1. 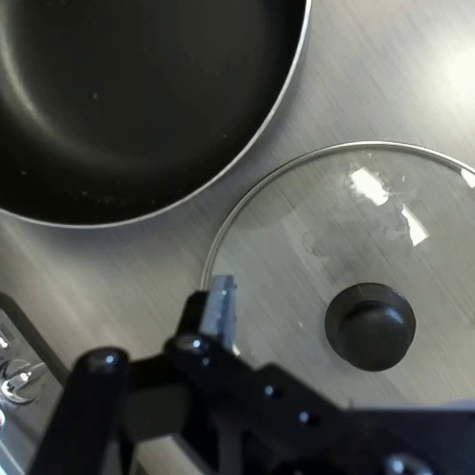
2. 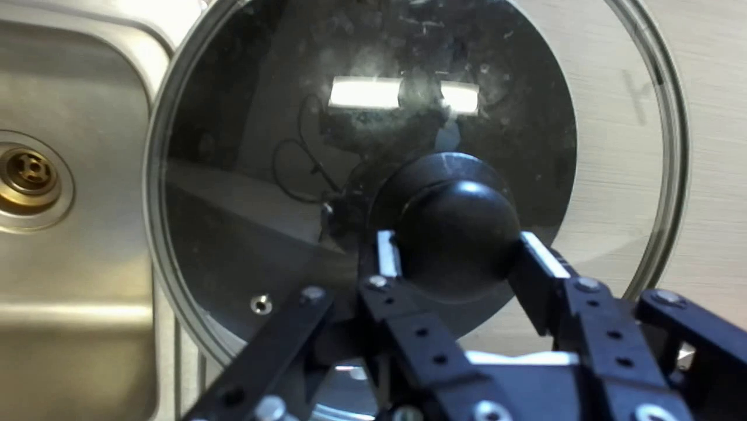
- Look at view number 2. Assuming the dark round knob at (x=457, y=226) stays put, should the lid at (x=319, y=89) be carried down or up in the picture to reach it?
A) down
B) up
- A
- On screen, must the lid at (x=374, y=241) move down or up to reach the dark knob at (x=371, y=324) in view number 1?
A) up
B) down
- B
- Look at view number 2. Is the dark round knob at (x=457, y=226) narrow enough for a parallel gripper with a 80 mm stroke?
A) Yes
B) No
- A
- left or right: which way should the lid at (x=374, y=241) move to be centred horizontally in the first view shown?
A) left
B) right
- A
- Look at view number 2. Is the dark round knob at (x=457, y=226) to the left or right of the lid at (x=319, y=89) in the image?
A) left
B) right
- B
